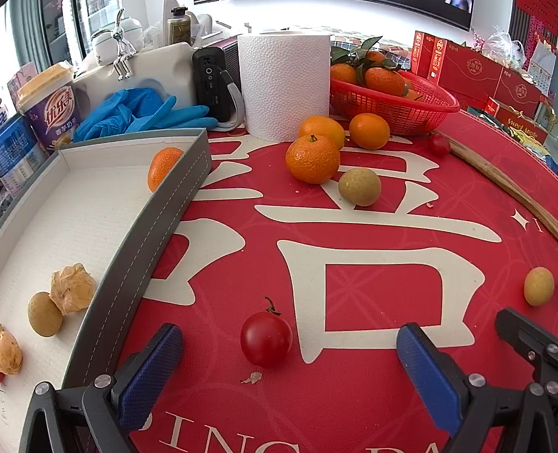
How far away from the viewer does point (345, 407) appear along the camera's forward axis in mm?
85

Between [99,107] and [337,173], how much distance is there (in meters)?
0.264

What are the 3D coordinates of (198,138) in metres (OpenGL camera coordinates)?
(-0.056, 0.062, -0.163)

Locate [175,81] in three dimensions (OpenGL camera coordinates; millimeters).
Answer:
(-107, 153, -217)

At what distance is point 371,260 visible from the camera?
0.136m

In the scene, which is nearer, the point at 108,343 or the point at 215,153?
the point at 108,343

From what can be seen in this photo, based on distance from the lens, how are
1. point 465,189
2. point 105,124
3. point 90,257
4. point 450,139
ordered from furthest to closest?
point 450,139
point 105,124
point 465,189
point 90,257

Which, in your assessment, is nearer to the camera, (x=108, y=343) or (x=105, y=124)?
(x=108, y=343)

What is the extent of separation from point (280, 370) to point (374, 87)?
0.813 feet

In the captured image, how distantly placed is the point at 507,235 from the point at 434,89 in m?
0.214

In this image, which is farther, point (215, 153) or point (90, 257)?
point (215, 153)

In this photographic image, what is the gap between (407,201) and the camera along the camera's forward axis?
0.169m

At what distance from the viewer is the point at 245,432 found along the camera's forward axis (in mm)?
80

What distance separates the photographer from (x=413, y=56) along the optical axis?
44.11 inches

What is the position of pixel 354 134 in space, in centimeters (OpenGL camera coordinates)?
(6.4, 8.1, -20.3)

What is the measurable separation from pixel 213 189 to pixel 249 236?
0.183 ft

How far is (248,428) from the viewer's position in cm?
8.1

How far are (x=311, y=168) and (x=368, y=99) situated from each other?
0.341 feet

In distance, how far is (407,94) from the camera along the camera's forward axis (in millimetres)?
239

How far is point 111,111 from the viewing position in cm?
20.7

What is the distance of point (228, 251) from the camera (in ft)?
0.471

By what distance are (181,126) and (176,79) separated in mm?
56

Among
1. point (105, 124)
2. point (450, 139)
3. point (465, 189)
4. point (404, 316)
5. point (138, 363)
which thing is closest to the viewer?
point (138, 363)
